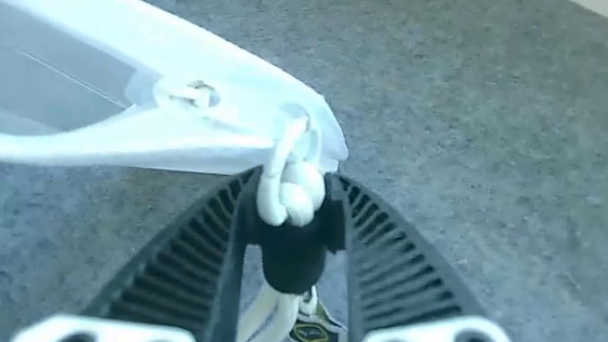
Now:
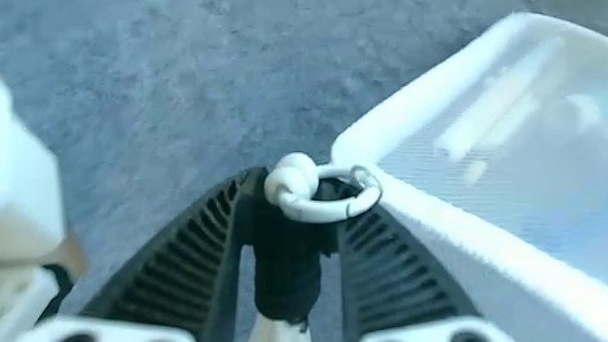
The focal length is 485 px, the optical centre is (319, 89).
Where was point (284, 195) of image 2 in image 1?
moved
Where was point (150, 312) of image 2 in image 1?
on the gripper
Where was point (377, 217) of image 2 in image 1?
on the gripper
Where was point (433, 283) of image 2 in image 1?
on the gripper
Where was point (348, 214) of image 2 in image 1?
moved
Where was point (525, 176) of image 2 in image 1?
out of view
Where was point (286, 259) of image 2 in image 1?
moved
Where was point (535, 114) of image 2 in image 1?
out of view
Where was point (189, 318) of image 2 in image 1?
on the gripper
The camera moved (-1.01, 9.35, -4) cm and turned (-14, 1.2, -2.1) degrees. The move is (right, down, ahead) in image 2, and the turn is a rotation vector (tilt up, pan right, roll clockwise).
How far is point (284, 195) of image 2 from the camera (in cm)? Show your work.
Match in image 1: it moved, so can't triangulate
Depth ≈ 11.7 cm
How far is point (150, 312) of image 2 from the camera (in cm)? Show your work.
Match in image 1: it moves with the camera, so can't triangulate
Depth ≈ 8.1 cm
